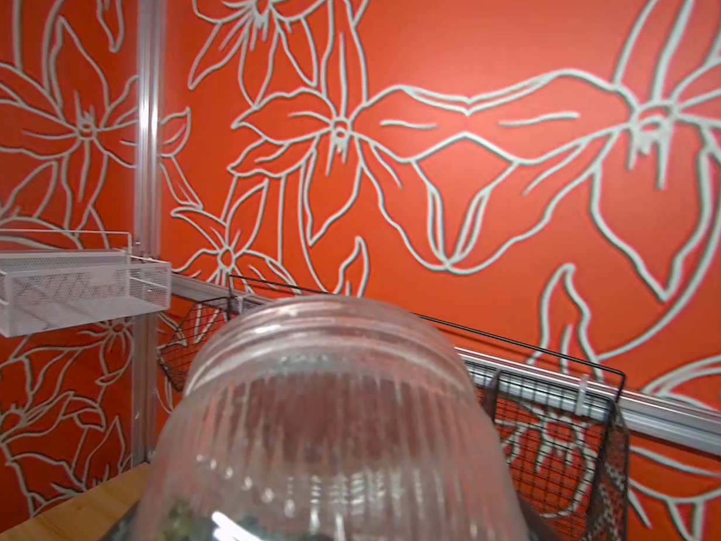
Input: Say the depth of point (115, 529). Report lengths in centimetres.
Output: 7.5
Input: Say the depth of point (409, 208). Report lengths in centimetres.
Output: 53.2
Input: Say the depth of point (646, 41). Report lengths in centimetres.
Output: 40.7
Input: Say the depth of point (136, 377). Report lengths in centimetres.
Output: 82.8
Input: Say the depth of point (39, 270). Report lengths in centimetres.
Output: 57.0
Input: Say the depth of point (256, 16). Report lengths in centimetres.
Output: 63.9
